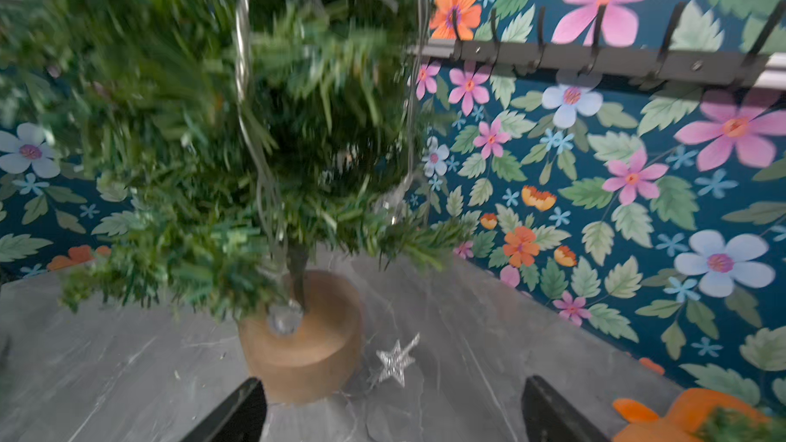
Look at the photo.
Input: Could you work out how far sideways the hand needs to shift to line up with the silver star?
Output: right 1.4 centimeters
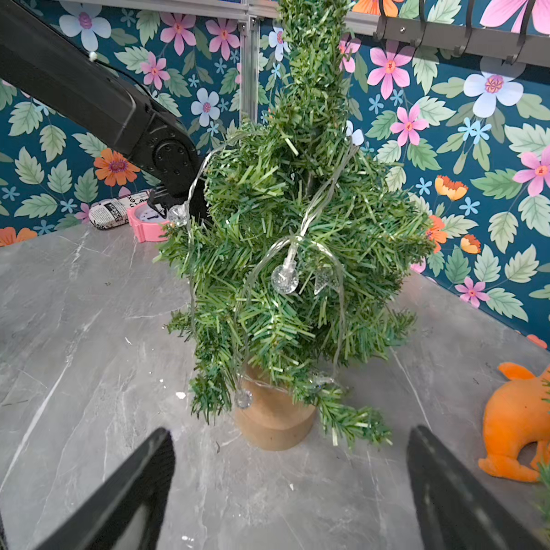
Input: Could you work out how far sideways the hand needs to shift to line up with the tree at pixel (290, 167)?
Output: right 0.4 centimeters
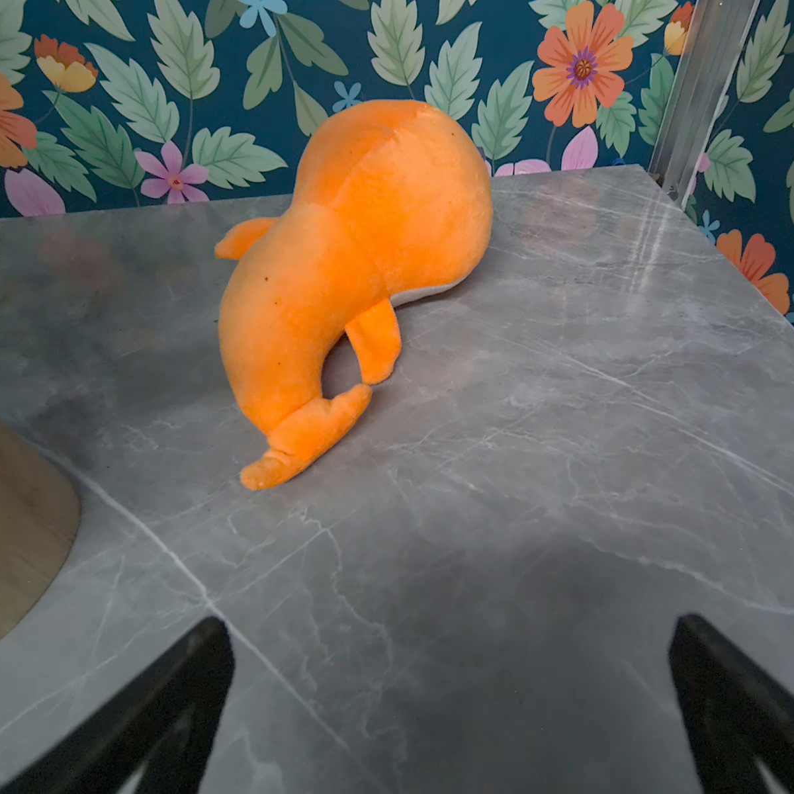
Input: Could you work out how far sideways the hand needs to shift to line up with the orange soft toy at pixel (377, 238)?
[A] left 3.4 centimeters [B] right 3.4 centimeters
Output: [A]
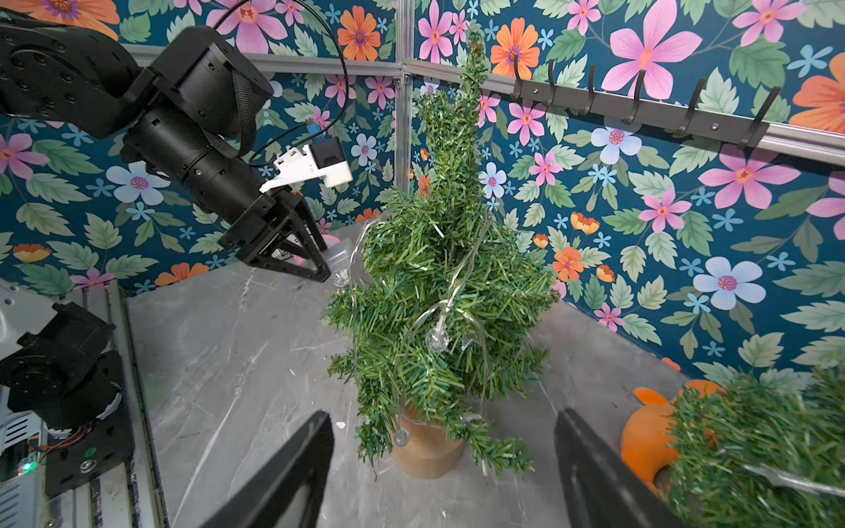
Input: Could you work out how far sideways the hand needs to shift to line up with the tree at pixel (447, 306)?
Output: right 0.7 centimeters
